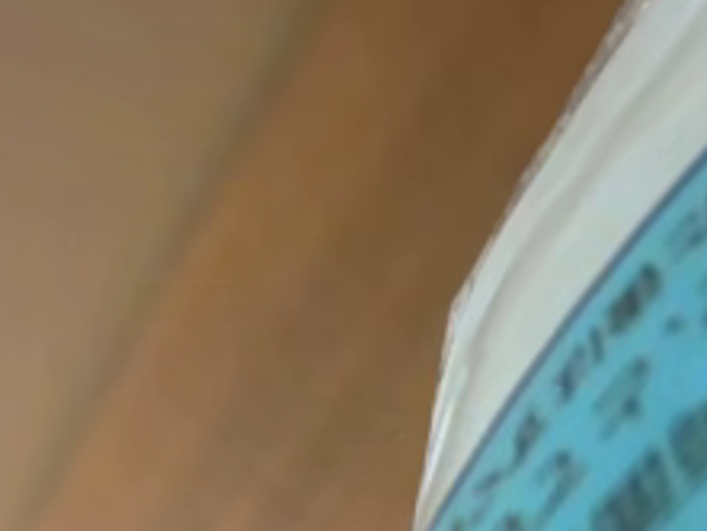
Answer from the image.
Q: Where along the depth axis is pixel (430, 148), counting from the camera, in centimetres? Just the number.
A: 30.7
Q: Where along the depth axis is pixel (270, 135), counting from the camera, in centimetres? Just the number.
A: 37.6
Q: Distance between pixel (430, 148) and pixel (263, 222) please
Measure in centimetres. Just the number.
A: 8.1
Q: For this image, determine the depth of pixel (65, 206). Measure in centimetres. Just the number.
A: 40.3
